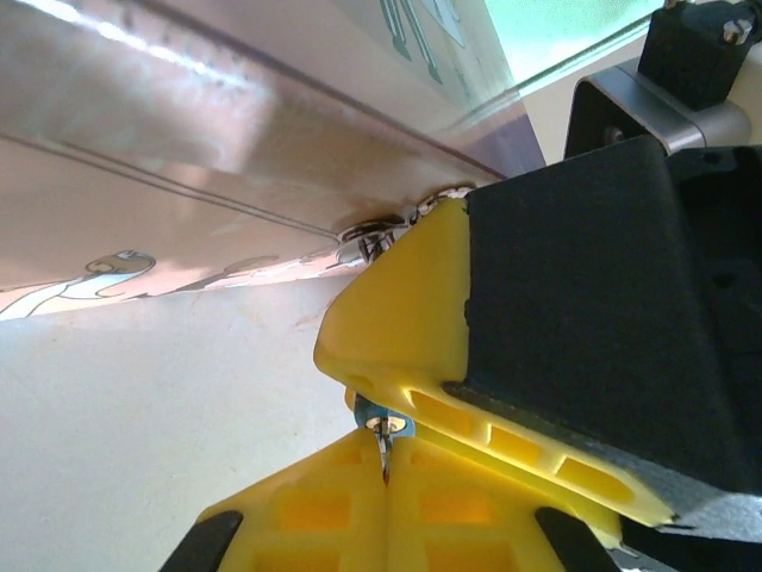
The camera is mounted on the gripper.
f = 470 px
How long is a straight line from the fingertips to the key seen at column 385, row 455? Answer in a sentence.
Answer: That's about 1.4 cm.
